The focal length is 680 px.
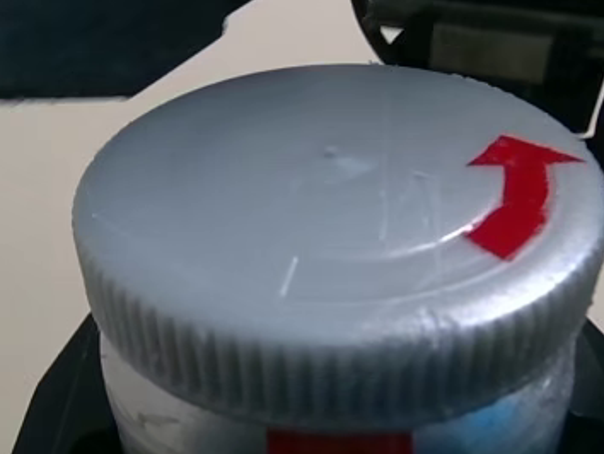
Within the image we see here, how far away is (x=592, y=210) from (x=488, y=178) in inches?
0.44

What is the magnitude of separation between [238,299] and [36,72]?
0.05 m

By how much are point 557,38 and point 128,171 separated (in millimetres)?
78

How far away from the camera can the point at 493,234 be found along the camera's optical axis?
68 millimetres

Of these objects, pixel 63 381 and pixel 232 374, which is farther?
pixel 63 381

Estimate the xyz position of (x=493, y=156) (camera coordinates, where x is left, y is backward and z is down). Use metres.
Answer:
(-0.022, -0.080, -0.008)

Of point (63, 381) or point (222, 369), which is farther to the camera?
point (63, 381)

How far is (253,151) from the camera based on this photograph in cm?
8.1

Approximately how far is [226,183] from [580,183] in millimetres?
39

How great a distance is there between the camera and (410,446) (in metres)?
0.07

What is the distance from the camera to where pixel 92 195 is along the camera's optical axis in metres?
0.07

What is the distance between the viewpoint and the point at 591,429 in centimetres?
8.1

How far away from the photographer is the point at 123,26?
9.3 cm

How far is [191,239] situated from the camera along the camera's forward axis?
6.7cm

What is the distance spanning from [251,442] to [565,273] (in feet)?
0.11

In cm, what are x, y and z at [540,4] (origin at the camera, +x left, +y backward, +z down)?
(-4.0, -11.4, -3.7)

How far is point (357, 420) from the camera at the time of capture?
61mm

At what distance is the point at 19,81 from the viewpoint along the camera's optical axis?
8.4 cm

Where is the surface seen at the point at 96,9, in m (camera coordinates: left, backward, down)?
(0.027, -0.088, -0.029)

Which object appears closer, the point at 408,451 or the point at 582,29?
the point at 408,451
